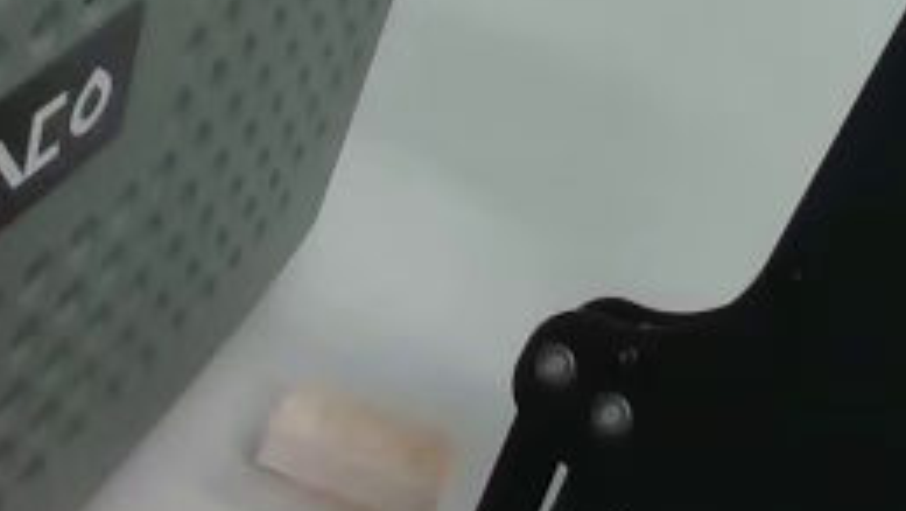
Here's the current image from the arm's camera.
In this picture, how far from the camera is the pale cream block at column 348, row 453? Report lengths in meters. 0.351 meters.
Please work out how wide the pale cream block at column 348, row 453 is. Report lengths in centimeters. 1.8 centimeters.
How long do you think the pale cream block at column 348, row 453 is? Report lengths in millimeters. 31 millimeters.
